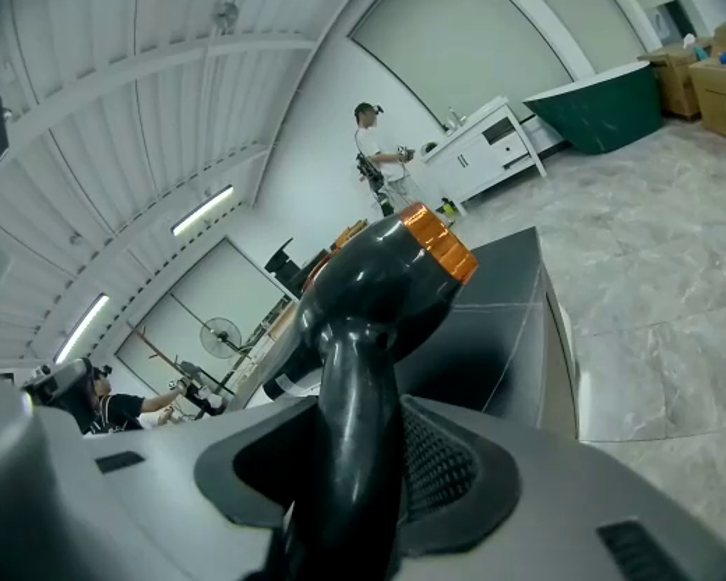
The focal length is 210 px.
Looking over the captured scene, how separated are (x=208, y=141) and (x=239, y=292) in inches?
122.85

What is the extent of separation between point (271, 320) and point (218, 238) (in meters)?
2.216

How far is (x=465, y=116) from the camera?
1.777 meters

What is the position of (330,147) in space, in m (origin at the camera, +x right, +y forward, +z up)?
(-0.488, 2.828, 2.162)

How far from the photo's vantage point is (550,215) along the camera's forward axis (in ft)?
3.776

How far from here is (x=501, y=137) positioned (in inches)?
57.24

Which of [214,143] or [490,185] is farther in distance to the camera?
[214,143]

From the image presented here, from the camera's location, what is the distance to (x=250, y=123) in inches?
93.45

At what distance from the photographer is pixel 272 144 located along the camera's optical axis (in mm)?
2969

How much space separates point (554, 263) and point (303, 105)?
3.527 metres

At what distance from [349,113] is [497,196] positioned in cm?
213.7

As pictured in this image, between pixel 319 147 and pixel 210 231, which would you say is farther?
pixel 210 231

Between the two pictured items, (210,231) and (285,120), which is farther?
(210,231)

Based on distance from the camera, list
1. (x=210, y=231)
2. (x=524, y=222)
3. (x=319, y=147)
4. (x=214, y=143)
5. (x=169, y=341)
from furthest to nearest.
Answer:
(x=210, y=231) > (x=169, y=341) > (x=319, y=147) > (x=214, y=143) > (x=524, y=222)

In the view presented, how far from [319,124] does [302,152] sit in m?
0.601

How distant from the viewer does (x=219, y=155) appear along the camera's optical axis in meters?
2.421

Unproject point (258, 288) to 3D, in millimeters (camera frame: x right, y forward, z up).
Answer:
(-2397, 4571, 57)

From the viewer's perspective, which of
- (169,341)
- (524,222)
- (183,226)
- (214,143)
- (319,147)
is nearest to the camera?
(524,222)

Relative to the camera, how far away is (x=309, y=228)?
435.0 centimetres

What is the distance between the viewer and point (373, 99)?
2111 millimetres

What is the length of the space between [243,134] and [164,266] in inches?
118.52

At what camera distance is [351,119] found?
240.5 cm

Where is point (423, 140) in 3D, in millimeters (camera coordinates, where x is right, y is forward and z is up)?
(746, 2242, 1845)
